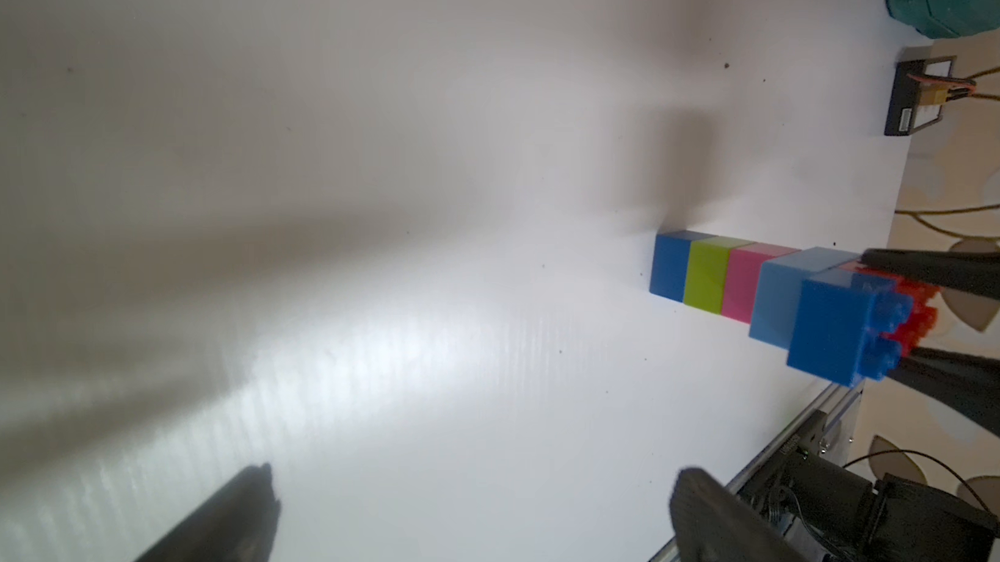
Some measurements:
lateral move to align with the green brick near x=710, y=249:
11.4 centimeters to the right
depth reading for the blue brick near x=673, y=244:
21.2 centimeters
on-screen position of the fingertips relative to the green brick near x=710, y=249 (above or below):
below
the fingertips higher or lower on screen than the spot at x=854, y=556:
higher
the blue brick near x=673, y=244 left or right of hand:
right
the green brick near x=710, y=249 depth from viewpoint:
19.7 centimeters
